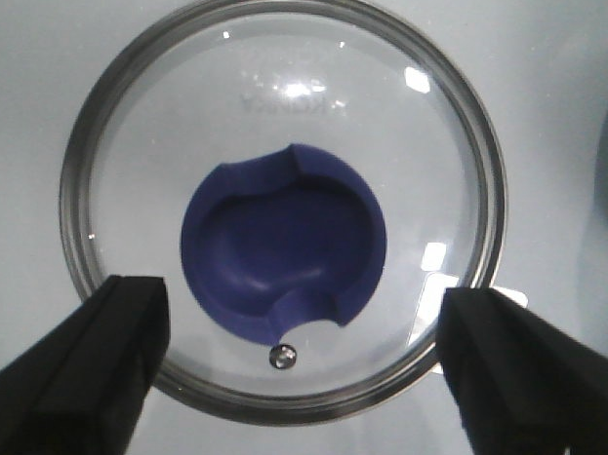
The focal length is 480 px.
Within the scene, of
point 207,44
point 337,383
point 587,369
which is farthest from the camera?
point 337,383

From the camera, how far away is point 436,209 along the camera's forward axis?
7.82 inches

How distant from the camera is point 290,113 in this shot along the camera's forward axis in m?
0.191

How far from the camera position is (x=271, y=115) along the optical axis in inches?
7.53

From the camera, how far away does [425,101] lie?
0.191 m

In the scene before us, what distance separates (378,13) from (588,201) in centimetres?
11.6

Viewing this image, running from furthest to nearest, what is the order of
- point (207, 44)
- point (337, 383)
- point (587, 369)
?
point (337, 383) > point (207, 44) > point (587, 369)

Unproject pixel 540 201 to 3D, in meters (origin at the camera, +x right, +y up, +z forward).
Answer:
(0.098, 0.011, 0.200)

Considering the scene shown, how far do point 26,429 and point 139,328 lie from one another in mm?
25

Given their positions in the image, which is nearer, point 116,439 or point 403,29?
point 116,439

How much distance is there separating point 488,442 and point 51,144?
18.6cm

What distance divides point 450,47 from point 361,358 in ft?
0.440

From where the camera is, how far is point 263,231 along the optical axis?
145mm

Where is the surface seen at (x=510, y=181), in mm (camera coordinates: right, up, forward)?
(86, 19, 199)

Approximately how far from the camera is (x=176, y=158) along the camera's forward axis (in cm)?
19.4

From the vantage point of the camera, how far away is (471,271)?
7.88 inches

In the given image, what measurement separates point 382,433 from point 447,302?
0.134 m

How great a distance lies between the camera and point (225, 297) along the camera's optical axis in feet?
0.471

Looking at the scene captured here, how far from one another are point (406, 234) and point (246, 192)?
0.087 meters

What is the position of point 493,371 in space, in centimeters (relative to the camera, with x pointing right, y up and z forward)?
(3.1, -2.4, 8.1)

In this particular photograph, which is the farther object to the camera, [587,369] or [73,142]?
[73,142]

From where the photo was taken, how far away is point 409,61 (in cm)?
18.9
